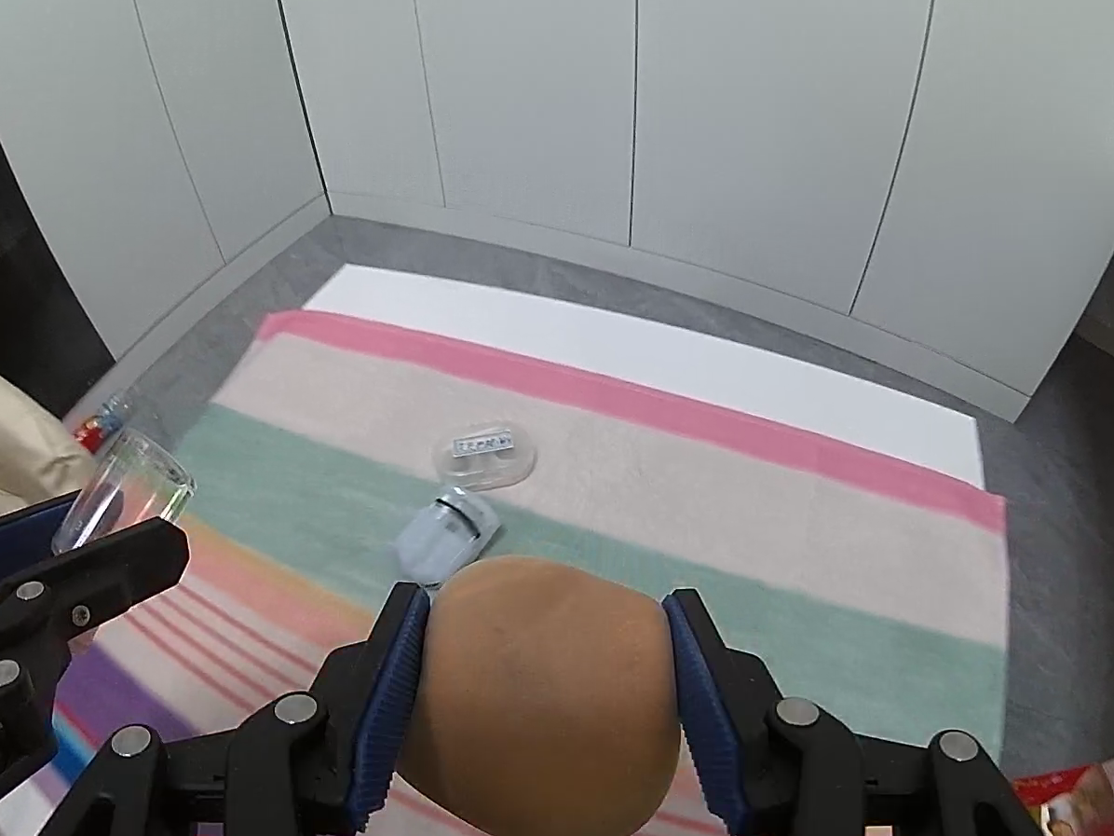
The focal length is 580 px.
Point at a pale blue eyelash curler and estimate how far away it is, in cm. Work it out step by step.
Position in the image: (443, 541)
Edges: (401, 578), (485, 499)
Size in the image = √((485 - 401)² + (578 - 499)²) = 115 px
Real size ≈ 6.2 cm
Distance = focal length × real size / size in the image = 580 × 6.2 / 115 = 31.3 cm
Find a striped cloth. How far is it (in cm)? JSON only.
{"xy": [815, 536], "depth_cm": 29.6}
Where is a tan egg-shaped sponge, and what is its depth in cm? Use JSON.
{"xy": [545, 713], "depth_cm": 9.5}
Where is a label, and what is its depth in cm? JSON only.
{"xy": [482, 445], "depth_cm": 34.6}
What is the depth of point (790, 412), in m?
0.351
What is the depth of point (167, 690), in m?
0.251
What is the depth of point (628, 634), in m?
0.106
